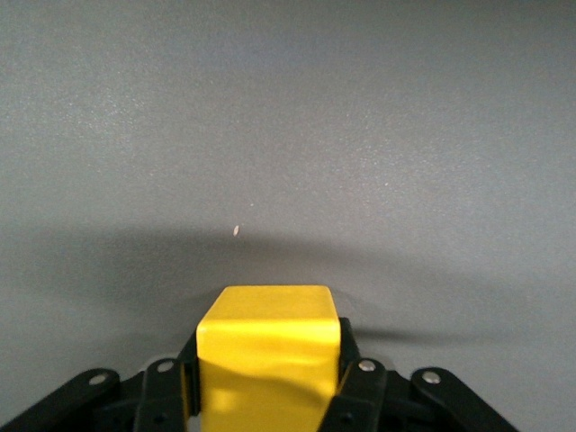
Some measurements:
Compute the depth of the spot at pixel (x=348, y=60) in camera coordinates.
16.4 centimeters.
Give me the direct distance from the spot at pixel (x=537, y=214) to the block at (x=268, y=346).
14.3 centimeters.
Say whether the block at (x=268, y=346) is located less than 16 centimeters from the camera that shot this. (Y/N)
Y.
Which one's further back, the spot at pixel (x=239, y=352) or the spot at pixel (x=390, y=92)?
The spot at pixel (x=390, y=92).
